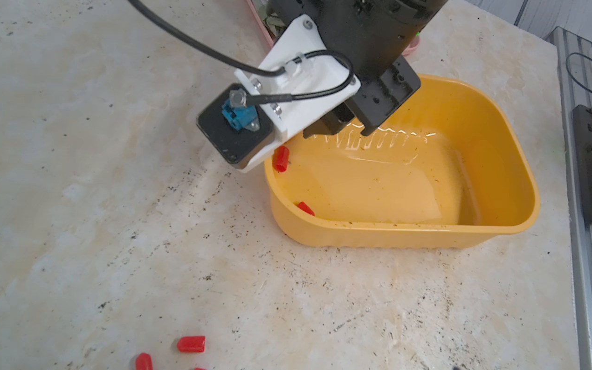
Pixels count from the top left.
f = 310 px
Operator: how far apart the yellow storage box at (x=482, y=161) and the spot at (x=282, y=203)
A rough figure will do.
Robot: About 23 centimetres
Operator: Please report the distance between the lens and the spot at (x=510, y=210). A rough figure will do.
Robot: About 28 centimetres
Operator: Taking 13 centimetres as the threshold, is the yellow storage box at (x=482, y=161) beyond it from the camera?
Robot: Yep
